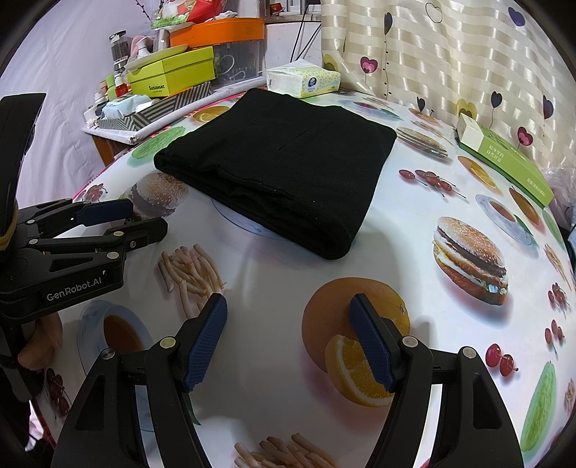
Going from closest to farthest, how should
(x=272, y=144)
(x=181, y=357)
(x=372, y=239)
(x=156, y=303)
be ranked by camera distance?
(x=181, y=357), (x=156, y=303), (x=372, y=239), (x=272, y=144)

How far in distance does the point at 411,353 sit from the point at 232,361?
0.087 meters

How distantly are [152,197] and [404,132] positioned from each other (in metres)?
0.352

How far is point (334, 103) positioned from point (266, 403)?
0.440m

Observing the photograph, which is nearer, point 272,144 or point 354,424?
point 354,424

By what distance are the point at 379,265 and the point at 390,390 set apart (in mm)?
89

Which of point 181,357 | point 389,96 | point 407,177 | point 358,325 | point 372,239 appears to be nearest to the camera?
point 181,357

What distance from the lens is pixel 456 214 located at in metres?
0.168

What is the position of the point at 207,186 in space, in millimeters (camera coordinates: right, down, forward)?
(-68, -47, 177)

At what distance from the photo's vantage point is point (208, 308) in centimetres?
9.7

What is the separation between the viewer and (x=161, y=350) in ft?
0.210

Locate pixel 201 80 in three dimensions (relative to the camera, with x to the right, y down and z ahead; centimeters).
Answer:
(-20.8, -39.6, 40.8)

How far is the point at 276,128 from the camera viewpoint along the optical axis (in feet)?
0.660

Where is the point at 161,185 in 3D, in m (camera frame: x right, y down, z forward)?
(-0.126, -0.055, 0.192)

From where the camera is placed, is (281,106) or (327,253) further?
(281,106)

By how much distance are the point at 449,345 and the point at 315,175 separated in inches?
5.76

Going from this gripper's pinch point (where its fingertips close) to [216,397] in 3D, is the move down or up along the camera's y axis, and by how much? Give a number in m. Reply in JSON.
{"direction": "down", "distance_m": 0.044}

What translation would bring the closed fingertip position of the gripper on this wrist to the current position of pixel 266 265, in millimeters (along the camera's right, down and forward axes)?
(-14, -21, 9)

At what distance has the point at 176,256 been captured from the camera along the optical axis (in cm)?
14.3

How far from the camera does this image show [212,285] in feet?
0.426

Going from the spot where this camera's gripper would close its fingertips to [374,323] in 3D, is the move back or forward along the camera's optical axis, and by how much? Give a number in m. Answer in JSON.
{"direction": "back", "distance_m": 0.044}

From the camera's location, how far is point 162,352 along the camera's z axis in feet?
0.206

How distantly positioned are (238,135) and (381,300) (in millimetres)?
186

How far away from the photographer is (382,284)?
12.7cm

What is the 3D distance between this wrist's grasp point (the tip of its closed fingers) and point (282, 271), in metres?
0.019

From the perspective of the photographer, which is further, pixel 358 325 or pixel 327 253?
pixel 327 253

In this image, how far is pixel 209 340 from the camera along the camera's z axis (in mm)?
86
